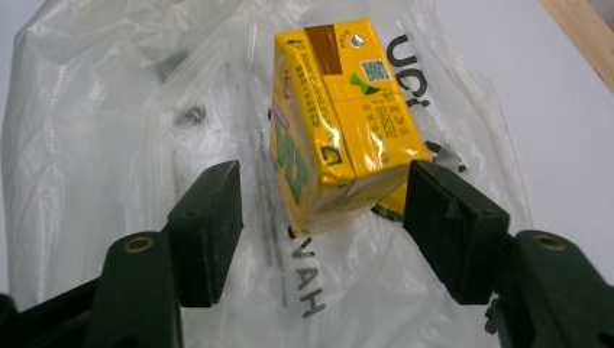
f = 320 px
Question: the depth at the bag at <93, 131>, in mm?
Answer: about 149mm

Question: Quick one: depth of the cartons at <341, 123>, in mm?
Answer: about 106mm

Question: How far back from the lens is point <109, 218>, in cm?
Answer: about 17.4cm

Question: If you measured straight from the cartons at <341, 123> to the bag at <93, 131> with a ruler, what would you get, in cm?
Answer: about 12.1cm

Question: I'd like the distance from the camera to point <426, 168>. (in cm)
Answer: about 8.6cm

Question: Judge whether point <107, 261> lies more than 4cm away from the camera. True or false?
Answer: true

